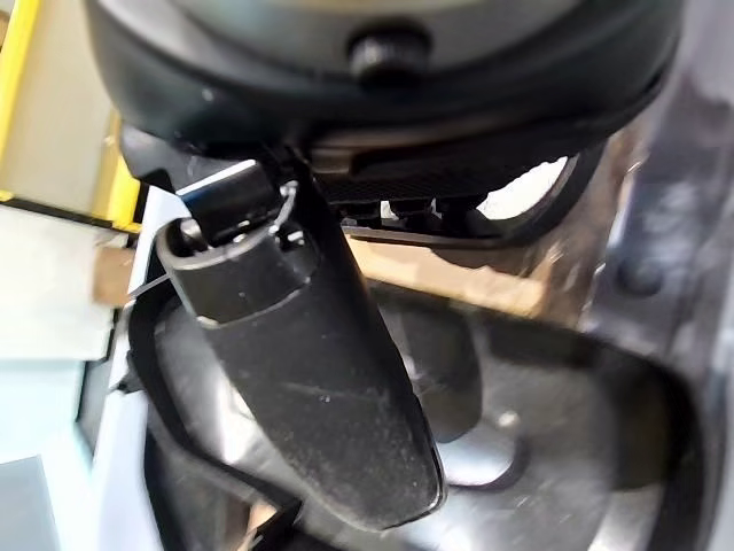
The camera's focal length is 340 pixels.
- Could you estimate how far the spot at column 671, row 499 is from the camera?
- 143 mm
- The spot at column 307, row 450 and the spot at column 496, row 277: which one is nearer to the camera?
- The spot at column 307, row 450
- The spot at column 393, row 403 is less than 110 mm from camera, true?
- Yes
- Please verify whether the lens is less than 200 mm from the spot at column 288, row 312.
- Yes
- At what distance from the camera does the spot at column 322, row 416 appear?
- 70 mm
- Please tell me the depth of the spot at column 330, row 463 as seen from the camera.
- 74 mm
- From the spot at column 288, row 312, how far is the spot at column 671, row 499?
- 184 mm
